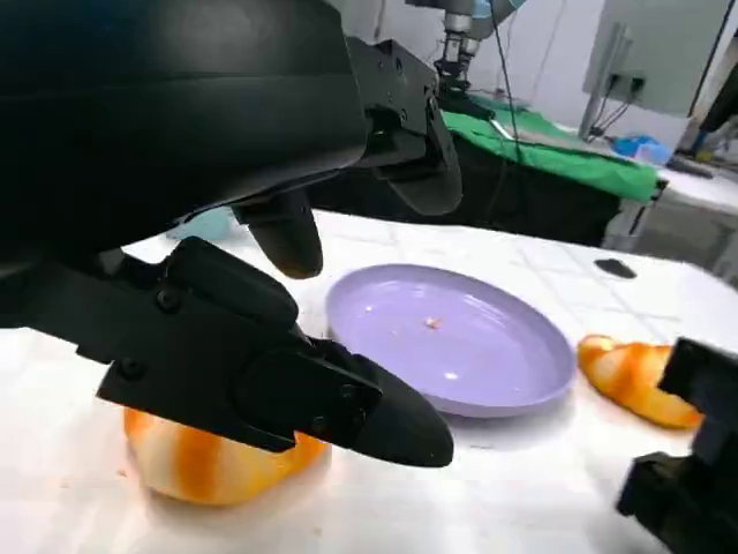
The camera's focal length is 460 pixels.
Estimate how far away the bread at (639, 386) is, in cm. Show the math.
Actual size ≈ 5.2 cm
Edge pixels: (635, 412), (646, 343)
Size in the image = √((646 - 635)² + (412 - 343)²) = 70 px
Distance = focal length × actual size / size in the image = 460 × 5.2 / 70 = 34.2 cm
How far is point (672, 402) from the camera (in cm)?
32.1
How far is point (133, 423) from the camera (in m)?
0.22
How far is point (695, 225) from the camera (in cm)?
115.3
